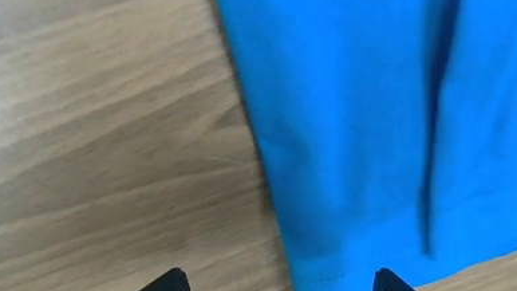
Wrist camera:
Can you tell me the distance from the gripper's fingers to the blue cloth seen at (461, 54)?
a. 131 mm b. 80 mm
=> b. 80 mm
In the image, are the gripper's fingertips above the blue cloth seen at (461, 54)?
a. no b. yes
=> a. no
